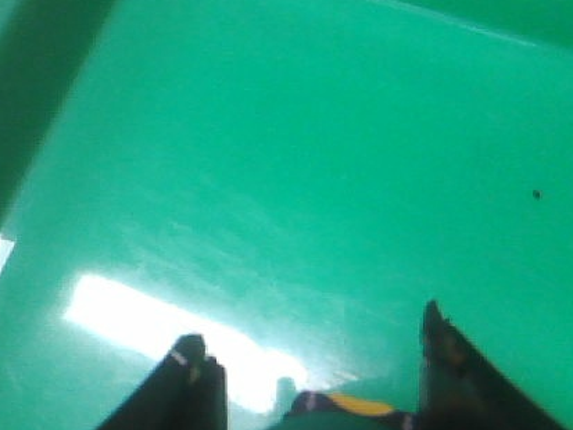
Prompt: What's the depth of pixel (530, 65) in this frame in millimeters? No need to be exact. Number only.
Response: 205

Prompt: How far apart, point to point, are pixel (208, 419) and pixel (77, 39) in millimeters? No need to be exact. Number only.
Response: 148

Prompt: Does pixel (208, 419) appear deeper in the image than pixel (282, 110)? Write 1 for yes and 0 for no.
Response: 0

